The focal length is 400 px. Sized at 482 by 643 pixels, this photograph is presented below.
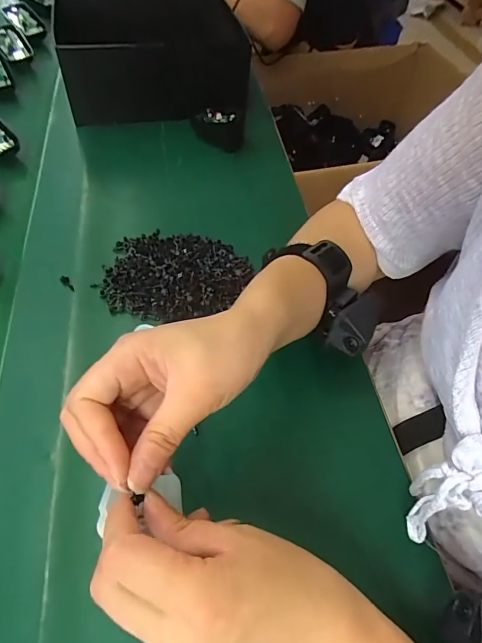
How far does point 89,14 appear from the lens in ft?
1.979

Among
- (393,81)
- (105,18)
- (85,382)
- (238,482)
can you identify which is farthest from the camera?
(393,81)

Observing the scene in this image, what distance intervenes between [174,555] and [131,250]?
0.988ft

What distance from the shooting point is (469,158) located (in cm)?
25.2

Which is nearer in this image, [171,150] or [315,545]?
[315,545]

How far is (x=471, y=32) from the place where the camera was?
2.050m

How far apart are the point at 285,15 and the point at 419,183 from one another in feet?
1.971

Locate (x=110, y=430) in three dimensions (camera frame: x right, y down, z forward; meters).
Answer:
(-0.064, 0.054, 0.194)

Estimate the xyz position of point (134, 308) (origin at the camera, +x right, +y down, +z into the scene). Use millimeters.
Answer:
(-95, -9, 361)

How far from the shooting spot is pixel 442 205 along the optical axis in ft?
0.917

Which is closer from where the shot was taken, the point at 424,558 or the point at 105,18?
the point at 424,558

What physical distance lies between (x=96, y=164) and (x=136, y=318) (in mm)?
225

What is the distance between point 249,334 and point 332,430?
0.135 metres

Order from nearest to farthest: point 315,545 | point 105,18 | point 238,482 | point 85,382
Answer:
point 85,382 → point 315,545 → point 238,482 → point 105,18

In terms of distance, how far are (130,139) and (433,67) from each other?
811mm

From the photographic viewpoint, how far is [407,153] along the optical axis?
0.292m

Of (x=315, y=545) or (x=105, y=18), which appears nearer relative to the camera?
(x=315, y=545)

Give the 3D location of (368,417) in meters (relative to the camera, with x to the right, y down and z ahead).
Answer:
(0.100, 0.077, 0.311)

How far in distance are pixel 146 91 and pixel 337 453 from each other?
515 millimetres

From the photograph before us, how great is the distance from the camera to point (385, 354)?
389mm

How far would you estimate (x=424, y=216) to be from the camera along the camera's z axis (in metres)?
0.297

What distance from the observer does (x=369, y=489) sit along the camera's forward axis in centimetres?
29.3

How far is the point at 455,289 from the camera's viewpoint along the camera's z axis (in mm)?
260
